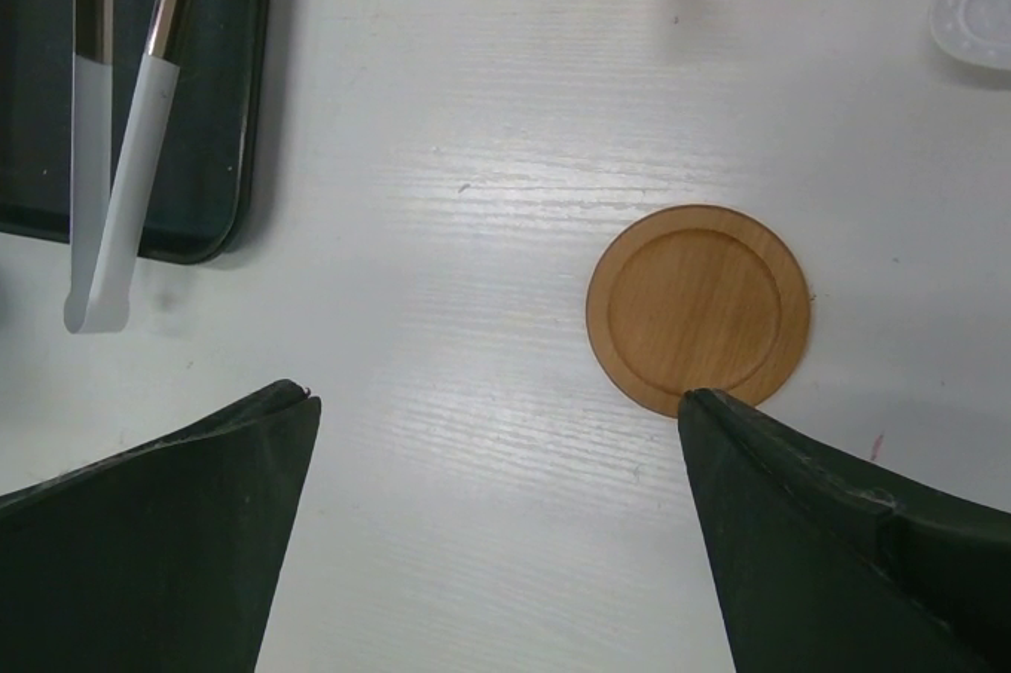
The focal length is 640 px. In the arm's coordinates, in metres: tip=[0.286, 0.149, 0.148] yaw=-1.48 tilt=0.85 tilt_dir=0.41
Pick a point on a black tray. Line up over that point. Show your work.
Black tray: pixel (0, 0)
Where the gripper would land: (606, 333)
Offset right in the image ≈ -0.376 m
Offset up in the image ≈ 0.190 m
Image right, in the arm's axes = (cos(yaw), sin(yaw)) = (cos(-1.48), sin(-1.48)) = (0.091, -0.996)
Image up, in the arm's axes = (-sin(yaw), cos(yaw)) = (0.996, 0.091)
Move = offset right · image right + offset up · image up = -0.376 · (0.091, -0.996) + 0.190 · (0.996, 0.091) = (0.155, 0.392) m
Goal = tip + move = (0.286, 0.149) + (0.155, 0.392) = (0.441, 0.541) m
Length of the move = √(0.155² + 0.392²) = 0.422 m
Already lined up (within 0.02 m)? 0.422 ≥ 0.02, so no
